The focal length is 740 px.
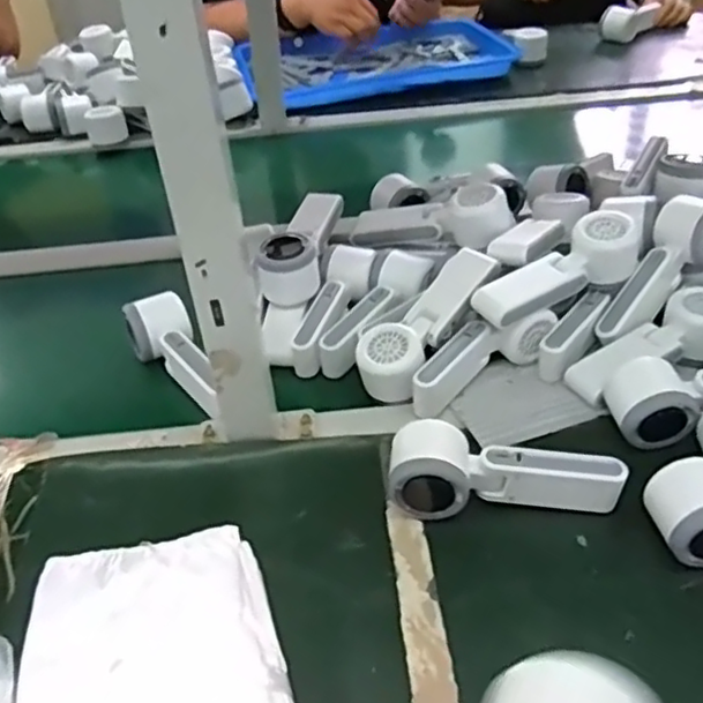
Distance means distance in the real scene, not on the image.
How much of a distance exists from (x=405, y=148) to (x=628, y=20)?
47.1 cm

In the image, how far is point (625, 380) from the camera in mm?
580

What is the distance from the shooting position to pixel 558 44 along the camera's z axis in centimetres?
138.9

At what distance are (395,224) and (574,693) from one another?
0.582 metres

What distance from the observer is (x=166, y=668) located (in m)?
0.424

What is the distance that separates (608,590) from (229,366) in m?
0.312

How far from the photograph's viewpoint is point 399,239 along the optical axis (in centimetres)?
76.5

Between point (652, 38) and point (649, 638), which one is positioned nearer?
point (649, 638)

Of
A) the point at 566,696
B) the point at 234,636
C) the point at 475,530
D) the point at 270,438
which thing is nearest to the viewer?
the point at 566,696

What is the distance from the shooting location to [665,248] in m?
0.672

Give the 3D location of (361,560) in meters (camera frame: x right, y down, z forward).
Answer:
(0.007, 0.149, 0.526)

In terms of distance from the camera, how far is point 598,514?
0.543 meters

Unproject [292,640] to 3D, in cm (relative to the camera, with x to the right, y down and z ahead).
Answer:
(-3.9, 18.9, 48.1)

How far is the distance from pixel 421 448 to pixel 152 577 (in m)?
0.206

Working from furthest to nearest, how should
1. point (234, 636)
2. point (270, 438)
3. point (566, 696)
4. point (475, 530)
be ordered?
point (270, 438), point (475, 530), point (234, 636), point (566, 696)

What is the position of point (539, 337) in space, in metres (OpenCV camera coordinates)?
(0.169, -0.012, 0.661)

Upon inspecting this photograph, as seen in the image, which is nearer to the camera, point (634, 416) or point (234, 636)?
point (234, 636)

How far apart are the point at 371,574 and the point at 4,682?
0.236 metres

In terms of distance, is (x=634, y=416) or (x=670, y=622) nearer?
(x=670, y=622)

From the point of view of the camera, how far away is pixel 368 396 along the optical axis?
2.200 ft

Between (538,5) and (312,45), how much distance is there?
48.2cm

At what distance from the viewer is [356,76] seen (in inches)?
49.68

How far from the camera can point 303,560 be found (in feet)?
1.738
